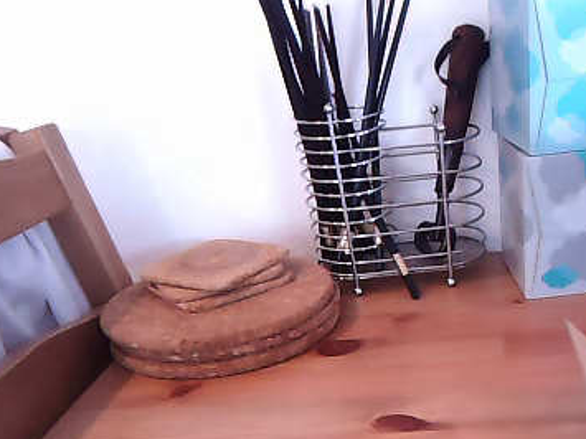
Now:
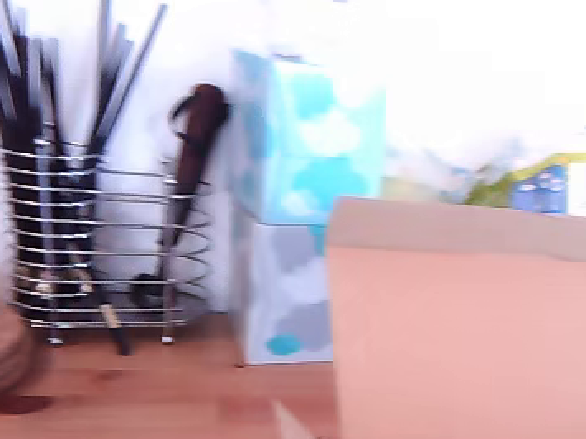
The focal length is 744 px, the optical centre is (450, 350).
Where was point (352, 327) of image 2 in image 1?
out of view
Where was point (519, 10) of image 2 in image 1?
out of view
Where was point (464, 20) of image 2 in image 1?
out of view
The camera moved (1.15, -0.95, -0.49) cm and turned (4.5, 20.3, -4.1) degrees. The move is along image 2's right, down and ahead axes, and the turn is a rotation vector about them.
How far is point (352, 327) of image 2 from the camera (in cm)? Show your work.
In image 1: out of view, so can't triangulate
Depth ≈ 39.5 cm
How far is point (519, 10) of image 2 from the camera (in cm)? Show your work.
In image 1: out of view, so can't triangulate
Depth ≈ 68.3 cm
